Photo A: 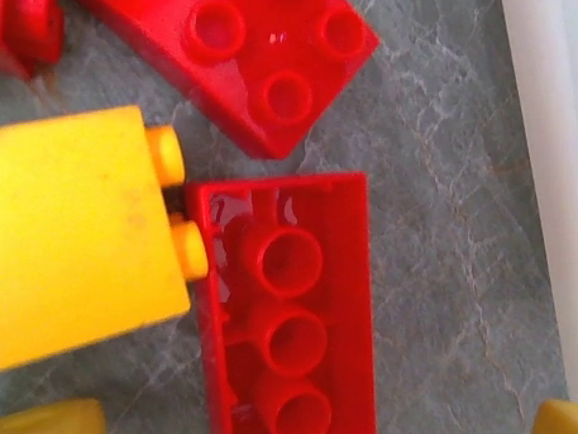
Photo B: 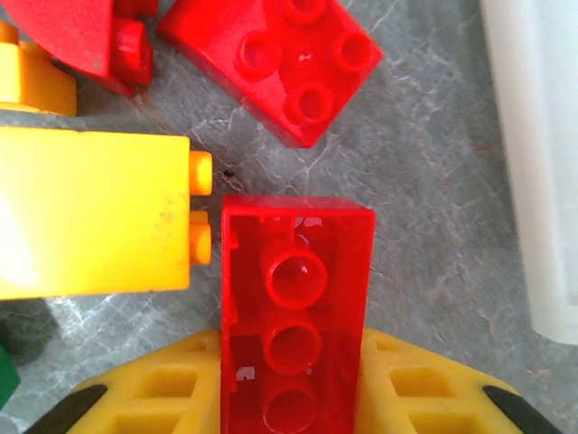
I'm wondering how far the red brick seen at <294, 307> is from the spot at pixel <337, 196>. 2.0 inches
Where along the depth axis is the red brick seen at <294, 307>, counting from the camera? 2.8 inches
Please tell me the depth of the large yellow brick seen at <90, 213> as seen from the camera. 2.6 inches
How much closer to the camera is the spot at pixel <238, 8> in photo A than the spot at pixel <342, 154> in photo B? 0.9 inches
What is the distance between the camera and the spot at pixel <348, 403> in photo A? 4.0 inches
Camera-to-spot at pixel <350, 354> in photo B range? 3.0 inches
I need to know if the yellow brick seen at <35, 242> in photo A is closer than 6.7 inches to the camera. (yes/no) Yes
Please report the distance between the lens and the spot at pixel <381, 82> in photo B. 4.4 inches
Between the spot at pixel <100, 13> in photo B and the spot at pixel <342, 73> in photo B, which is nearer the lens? The spot at pixel <100, 13> in photo B
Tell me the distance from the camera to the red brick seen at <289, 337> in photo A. 3.7 inches
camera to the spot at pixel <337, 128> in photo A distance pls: 4.6 inches
